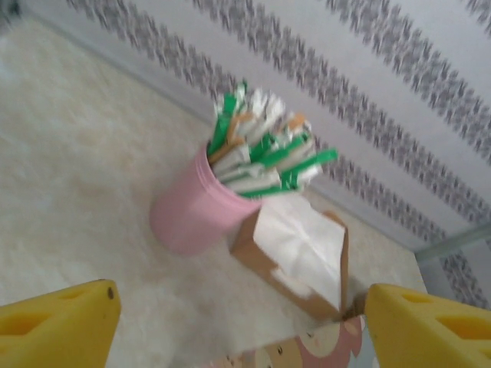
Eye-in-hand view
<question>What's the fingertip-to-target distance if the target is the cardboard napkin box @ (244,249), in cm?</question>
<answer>About 38 centimetres.</answer>
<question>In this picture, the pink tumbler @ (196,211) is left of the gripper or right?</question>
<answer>Left.</answer>
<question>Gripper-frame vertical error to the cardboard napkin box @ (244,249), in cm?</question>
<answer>22 centimetres down.</answer>
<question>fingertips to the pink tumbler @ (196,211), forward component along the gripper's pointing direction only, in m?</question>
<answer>About 0.24 metres.</answer>
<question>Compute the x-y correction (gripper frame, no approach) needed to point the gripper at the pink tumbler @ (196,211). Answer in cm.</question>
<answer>5 centimetres left, 11 centimetres down.</answer>
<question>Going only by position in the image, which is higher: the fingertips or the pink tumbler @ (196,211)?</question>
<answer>The pink tumbler @ (196,211).</answer>
